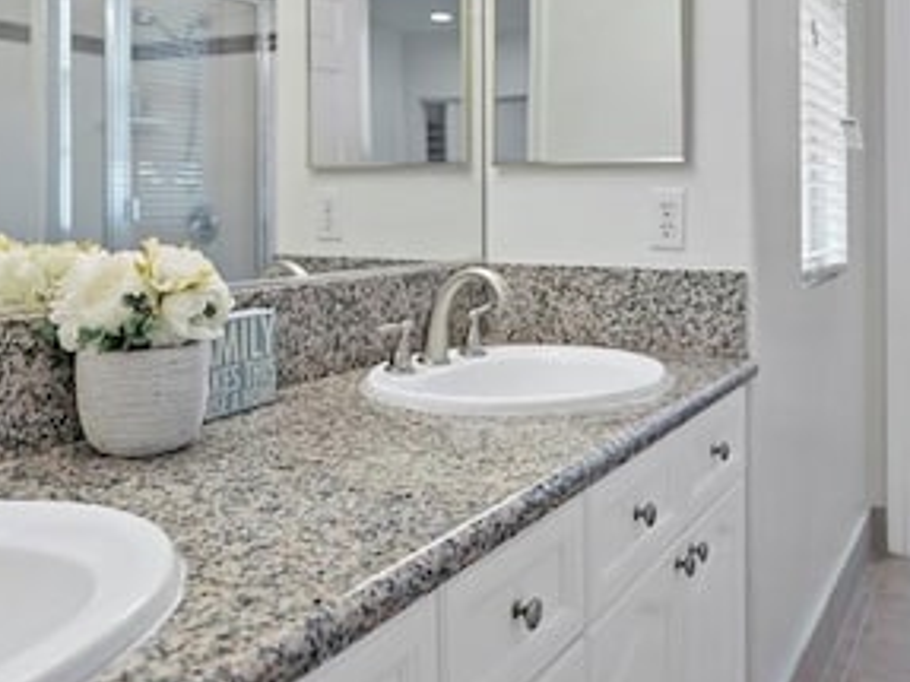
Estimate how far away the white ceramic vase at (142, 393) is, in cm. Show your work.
Opposite edges: (75, 400), (208, 400)
Physical size: about 13.8 cm
Size in the image = 208 - 75 = 133 px
Focal length: about 1070 px
Distance = focal length * physical size / size in the image = 1070 * 13.8 / 133 = 111.0 cm
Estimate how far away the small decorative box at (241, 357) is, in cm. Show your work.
Opposite edges: (240, 308), (240, 414)
Physical size: about 14.0 cm
Size in the image = 414 - 308 = 106 px
Distance = focal length * physical size / size in the image = 1070 * 14.0 / 106 = 141.3 cm
